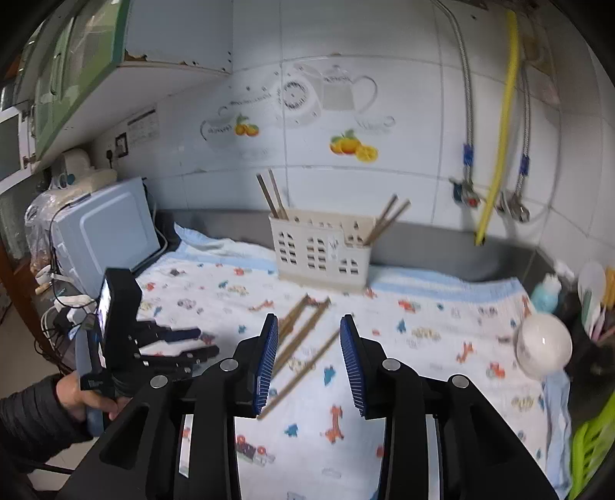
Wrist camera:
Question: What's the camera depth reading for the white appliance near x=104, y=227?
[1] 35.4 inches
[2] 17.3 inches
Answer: [2]

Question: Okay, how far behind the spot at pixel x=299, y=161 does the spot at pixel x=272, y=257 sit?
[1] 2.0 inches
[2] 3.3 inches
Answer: [2]

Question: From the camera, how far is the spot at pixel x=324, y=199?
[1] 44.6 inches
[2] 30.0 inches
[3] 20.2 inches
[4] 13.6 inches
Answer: [3]

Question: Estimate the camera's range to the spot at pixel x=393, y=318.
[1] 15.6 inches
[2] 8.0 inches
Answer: [1]

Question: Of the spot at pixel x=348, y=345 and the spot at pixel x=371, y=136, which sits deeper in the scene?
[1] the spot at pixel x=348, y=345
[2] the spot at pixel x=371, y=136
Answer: [2]

